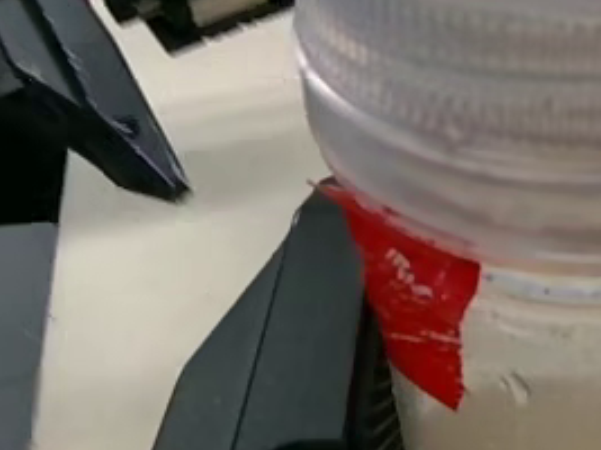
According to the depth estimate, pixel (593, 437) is 2.5 inches from the camera.
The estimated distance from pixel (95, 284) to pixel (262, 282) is 10.8 inches.
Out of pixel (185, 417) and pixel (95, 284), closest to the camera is pixel (185, 417).
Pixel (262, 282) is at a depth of 2.8 inches.
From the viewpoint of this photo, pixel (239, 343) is 2.6 inches away.
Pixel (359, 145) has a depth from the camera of 2.3 inches.
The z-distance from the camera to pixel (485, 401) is 2.5 inches.
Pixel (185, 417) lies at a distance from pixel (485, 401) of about 0.8 inches.
